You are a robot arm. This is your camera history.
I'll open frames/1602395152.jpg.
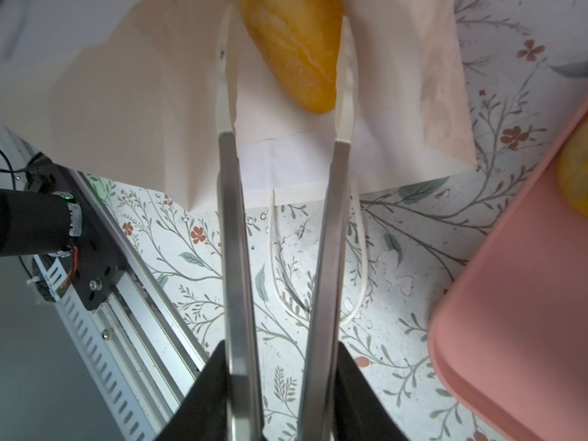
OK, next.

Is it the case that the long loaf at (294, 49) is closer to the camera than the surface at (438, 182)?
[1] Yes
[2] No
1
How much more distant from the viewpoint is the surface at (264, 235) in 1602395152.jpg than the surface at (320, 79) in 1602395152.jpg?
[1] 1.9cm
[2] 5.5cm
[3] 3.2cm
2
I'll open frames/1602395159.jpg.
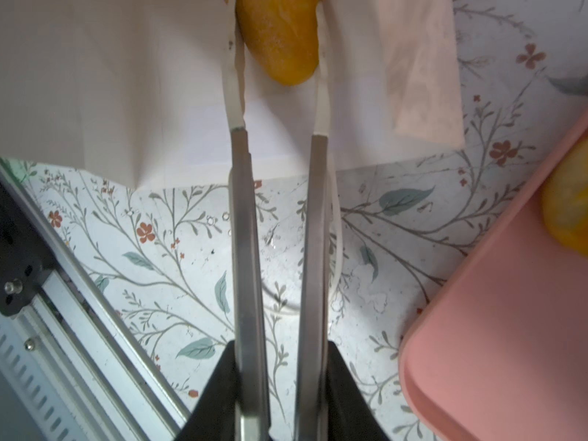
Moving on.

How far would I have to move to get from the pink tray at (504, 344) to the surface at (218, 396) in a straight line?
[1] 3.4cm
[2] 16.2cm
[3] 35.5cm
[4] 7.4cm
2
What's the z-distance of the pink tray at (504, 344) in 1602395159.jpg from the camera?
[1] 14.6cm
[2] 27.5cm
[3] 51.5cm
1
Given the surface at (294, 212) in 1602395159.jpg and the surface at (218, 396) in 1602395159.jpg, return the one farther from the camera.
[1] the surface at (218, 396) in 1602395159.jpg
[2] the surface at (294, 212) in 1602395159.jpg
2
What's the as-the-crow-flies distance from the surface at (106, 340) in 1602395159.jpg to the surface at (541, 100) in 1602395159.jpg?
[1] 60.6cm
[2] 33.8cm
2
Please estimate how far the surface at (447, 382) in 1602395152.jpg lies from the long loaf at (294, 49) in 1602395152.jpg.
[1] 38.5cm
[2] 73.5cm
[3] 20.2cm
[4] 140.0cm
3
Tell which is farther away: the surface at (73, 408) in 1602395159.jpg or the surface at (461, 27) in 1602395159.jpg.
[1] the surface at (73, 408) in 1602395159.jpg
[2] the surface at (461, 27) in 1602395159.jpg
1
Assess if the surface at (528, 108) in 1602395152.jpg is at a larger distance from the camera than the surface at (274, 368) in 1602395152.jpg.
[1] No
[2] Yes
1
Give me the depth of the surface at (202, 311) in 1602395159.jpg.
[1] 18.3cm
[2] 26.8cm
1
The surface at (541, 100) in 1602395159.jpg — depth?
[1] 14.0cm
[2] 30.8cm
1
